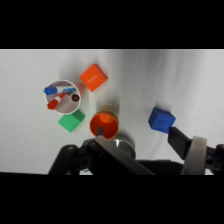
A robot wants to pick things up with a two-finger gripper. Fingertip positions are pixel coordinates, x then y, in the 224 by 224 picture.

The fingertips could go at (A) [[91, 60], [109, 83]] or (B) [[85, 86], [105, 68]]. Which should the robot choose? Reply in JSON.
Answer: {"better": "A", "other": "blocked"}

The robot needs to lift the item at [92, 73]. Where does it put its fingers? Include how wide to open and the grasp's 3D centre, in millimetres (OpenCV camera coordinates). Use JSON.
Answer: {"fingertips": [[86, 66], [102, 88]], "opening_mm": 79, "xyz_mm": [-53, -108, 364]}

